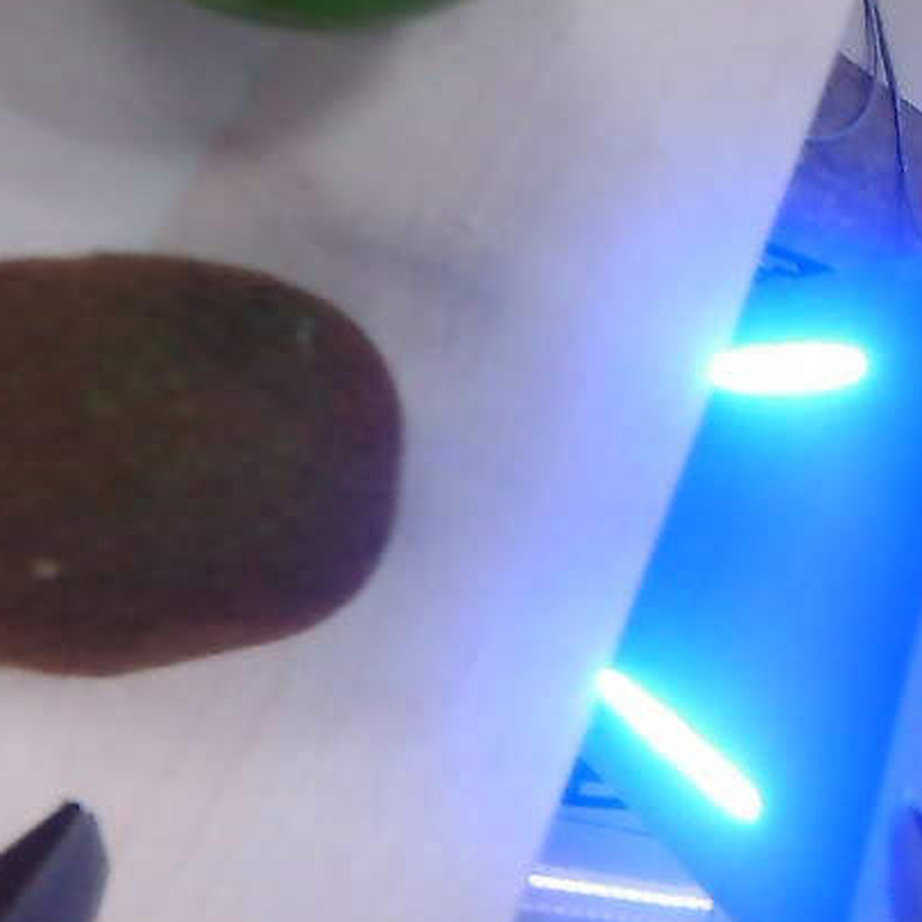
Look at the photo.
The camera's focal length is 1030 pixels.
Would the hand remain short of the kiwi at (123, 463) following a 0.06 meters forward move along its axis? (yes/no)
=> No
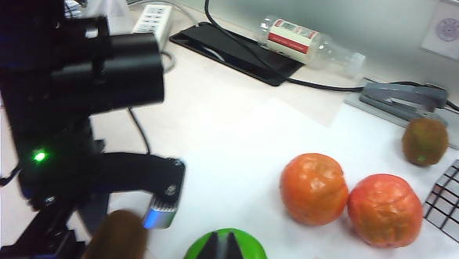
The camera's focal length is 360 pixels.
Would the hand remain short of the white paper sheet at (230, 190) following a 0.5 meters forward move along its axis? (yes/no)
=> No
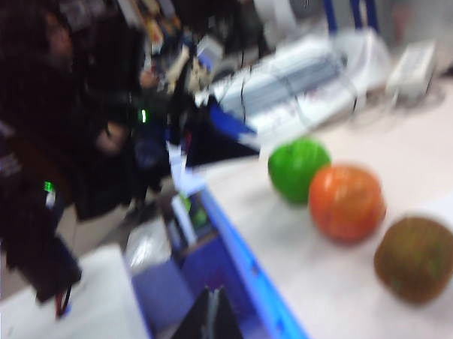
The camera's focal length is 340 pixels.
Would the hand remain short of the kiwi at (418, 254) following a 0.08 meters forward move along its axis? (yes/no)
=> Yes
